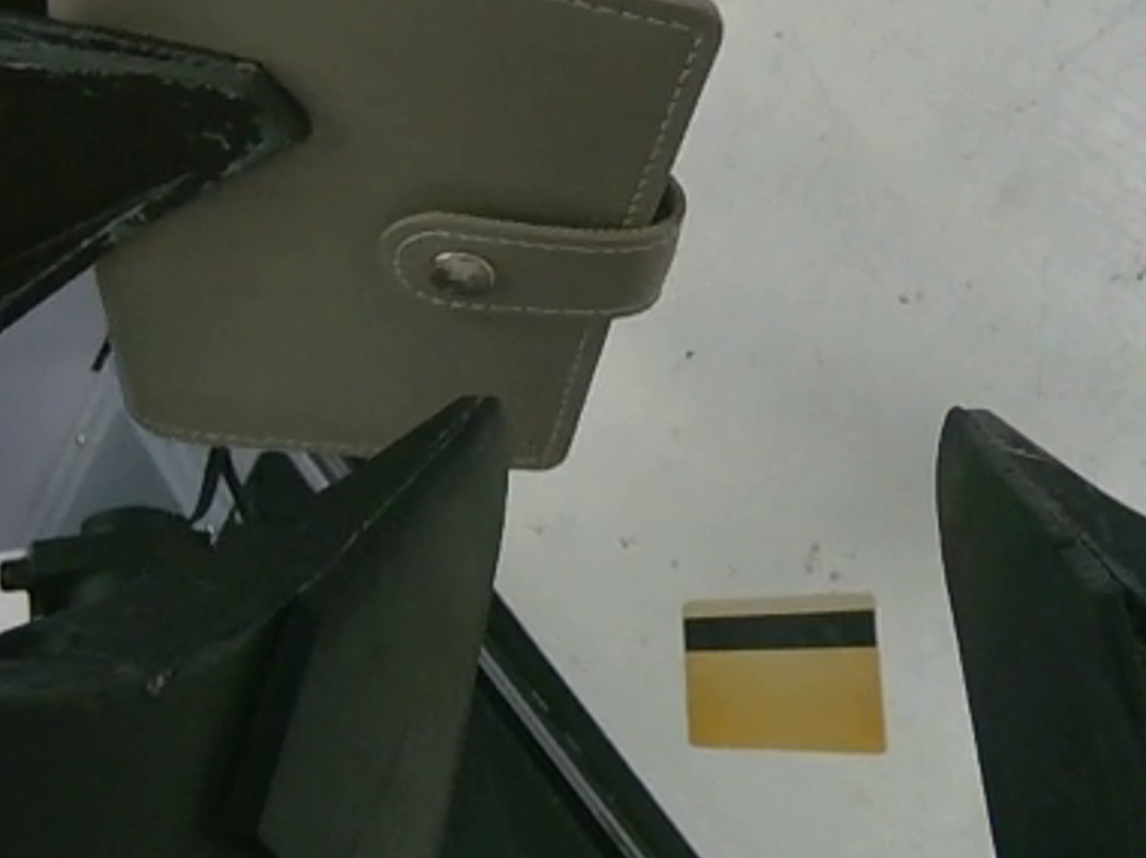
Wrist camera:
Pulling the gold credit card at [786, 669] toward the side edge of the photo it's farthest from: left or right? -> Left
Which side of the image, left or right, is farther from the gold credit card at [786, 669]? -> Left
